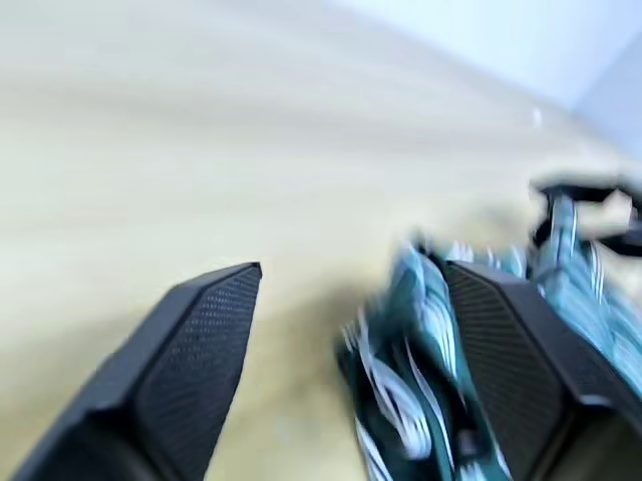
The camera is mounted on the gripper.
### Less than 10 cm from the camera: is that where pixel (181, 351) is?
Yes

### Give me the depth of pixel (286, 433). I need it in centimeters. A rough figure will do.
About 12 cm

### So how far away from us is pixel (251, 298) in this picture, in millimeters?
About 94 mm

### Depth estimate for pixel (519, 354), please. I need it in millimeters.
About 61 mm

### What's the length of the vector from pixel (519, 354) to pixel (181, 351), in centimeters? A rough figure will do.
About 7 cm

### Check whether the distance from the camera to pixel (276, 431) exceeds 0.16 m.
No

